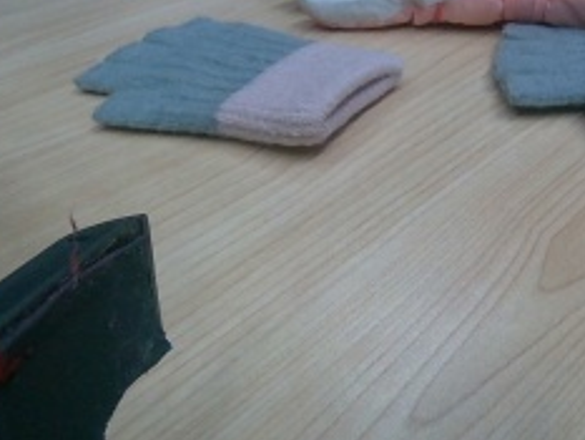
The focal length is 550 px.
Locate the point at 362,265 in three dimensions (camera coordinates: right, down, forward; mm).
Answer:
(23, 15, 176)

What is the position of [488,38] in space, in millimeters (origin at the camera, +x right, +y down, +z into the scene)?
(111, -103, 296)

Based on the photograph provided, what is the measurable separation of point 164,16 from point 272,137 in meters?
0.194

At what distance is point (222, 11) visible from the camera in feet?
1.239

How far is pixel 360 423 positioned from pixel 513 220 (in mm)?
91

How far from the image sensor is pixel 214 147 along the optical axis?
24.4cm

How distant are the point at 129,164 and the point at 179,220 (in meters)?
0.049

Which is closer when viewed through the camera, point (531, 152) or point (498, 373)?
point (498, 373)

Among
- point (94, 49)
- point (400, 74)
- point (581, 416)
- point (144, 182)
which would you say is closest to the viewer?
point (581, 416)

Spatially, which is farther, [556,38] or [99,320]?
[556,38]

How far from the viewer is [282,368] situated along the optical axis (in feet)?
0.496

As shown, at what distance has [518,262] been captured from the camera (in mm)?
166

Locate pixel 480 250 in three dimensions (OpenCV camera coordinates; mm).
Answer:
(62, 10, 172)

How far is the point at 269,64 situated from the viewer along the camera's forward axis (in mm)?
274

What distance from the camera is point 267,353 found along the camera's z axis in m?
0.156

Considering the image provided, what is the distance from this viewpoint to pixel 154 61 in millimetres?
299

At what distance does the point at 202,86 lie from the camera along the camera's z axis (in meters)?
0.266

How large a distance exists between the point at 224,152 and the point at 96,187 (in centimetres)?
5.2

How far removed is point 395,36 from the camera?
1.024 ft

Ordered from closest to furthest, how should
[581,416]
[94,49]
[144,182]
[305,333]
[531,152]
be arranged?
[581,416] → [305,333] → [531,152] → [144,182] → [94,49]

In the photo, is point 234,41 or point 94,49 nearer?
point 234,41
